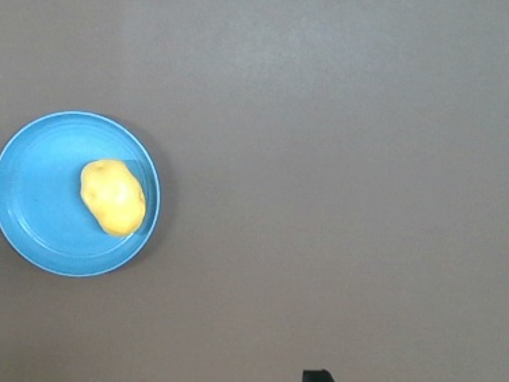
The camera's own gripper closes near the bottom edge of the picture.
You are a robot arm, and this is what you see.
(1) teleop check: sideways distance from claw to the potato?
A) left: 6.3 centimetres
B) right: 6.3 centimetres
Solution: A
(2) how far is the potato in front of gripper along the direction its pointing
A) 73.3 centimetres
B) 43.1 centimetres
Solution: B
